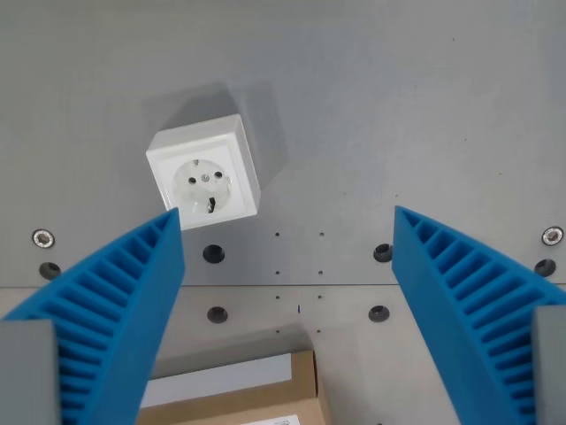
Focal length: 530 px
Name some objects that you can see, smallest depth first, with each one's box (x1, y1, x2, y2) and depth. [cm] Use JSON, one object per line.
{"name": "white power socket", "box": [146, 114, 261, 229], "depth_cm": 37.2}
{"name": "brown cardboard box", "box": [136, 351, 332, 425], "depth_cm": 42.9}

